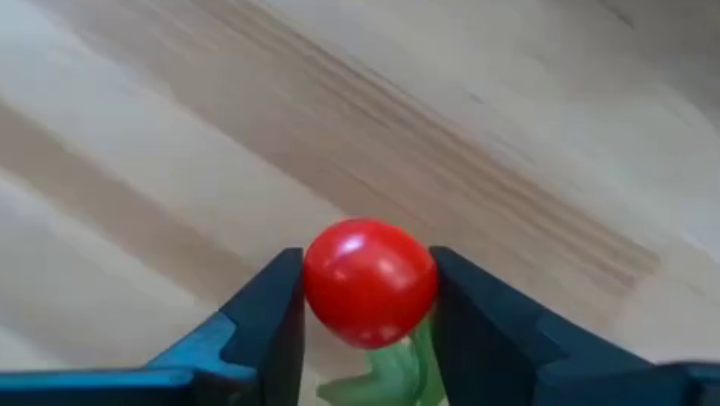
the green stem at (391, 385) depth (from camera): 135mm
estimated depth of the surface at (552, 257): 135mm
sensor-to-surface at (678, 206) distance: 132mm
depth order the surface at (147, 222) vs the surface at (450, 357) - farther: the surface at (147, 222)
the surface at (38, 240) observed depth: 132mm
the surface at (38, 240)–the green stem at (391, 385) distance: 105mm
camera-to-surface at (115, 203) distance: 131mm
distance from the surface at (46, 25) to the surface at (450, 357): 126mm
